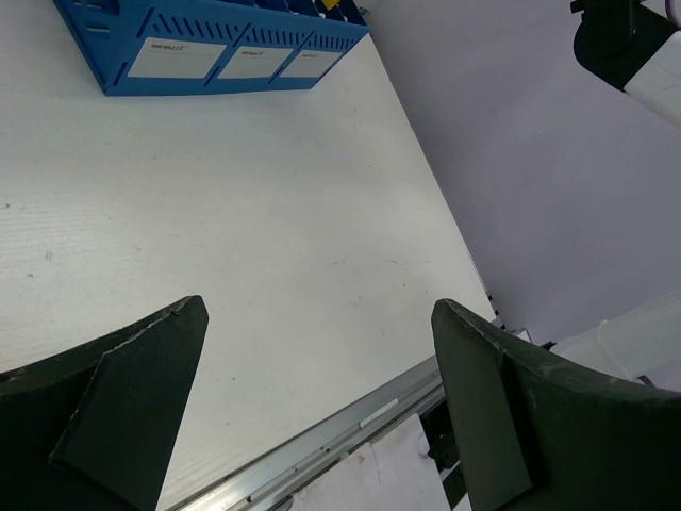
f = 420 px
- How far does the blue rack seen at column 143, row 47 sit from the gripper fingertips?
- 32.3 centimetres
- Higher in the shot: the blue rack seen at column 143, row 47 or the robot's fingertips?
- the blue rack seen at column 143, row 47
